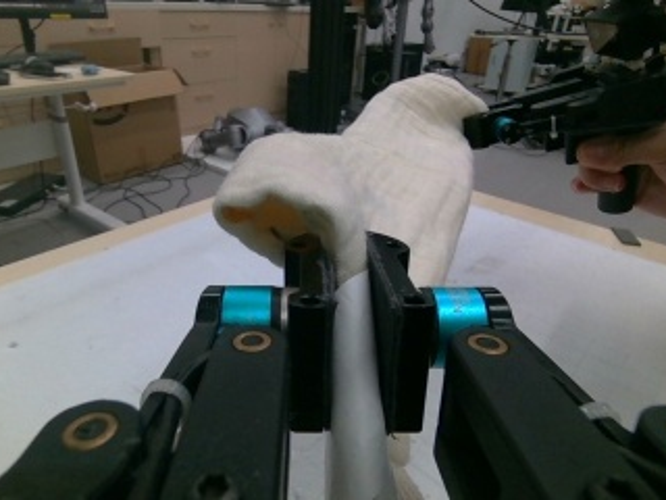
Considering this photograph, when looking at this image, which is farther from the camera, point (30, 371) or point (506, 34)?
point (506, 34)

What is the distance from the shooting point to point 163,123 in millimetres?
2400

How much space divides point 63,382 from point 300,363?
0.946ft

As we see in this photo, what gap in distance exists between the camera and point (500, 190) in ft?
8.525

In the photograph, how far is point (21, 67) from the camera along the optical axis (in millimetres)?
1391

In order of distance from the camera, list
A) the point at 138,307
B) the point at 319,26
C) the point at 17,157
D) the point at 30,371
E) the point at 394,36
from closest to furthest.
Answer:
1. the point at 30,371
2. the point at 138,307
3. the point at 17,157
4. the point at 319,26
5. the point at 394,36

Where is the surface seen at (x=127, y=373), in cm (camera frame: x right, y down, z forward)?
(-14.4, 8.7, 30.6)

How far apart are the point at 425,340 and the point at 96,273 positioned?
0.411 metres

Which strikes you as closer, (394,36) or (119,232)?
(119,232)

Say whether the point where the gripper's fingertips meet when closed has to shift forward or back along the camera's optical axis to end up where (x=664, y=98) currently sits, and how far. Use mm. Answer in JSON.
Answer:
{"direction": "forward", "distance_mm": 181}

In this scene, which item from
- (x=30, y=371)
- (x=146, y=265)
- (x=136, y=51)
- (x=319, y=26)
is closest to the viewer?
(x=30, y=371)

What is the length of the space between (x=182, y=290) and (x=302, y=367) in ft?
1.128

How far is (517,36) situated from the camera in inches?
142.42

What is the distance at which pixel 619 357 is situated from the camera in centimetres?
36.2

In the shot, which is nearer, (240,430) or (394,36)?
(240,430)

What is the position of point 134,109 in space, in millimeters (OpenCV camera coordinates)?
(-1020, -720, 2236)

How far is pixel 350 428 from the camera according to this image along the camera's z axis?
79mm

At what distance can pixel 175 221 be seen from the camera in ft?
1.779

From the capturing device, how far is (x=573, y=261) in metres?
0.492

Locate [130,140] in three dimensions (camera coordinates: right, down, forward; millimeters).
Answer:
(-1062, -571, 2280)

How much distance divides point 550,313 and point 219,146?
2.511 metres

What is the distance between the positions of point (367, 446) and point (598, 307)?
0.414 metres

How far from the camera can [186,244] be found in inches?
18.55

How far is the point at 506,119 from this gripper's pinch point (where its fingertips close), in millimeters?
253

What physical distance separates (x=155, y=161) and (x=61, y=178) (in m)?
0.504

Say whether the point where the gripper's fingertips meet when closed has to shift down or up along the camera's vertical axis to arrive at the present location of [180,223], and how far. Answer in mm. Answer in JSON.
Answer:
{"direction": "up", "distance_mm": 38}

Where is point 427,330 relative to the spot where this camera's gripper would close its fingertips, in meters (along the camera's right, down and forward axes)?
(0.016, 0.006, -0.034)
